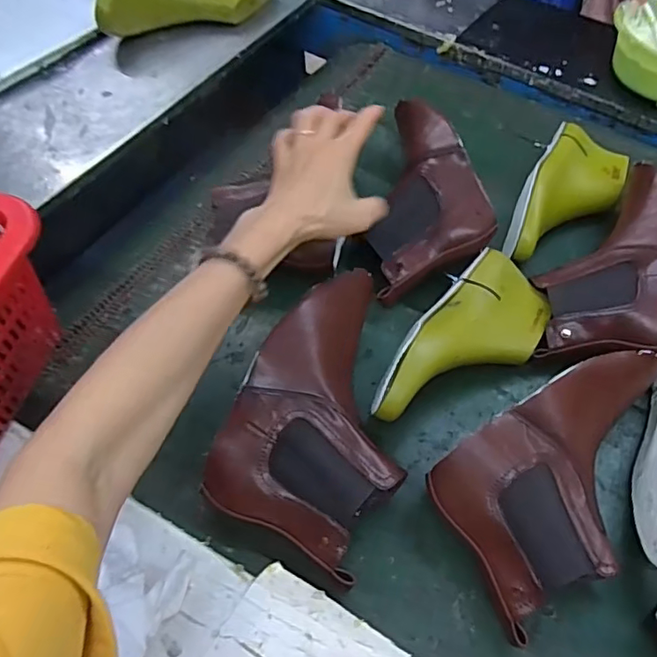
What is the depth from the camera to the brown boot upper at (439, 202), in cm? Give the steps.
Edges: (402, 99), (401, 296)
True size across the view ≈ 22.6 cm
Size in pixels = √((402 - 401)² + (296 - 99)²) = 197 px
Focal length ≈ 540 px
Distance = focal length · true size / size in pixels = 540 · 22.6 / 197 = 61.9 cm
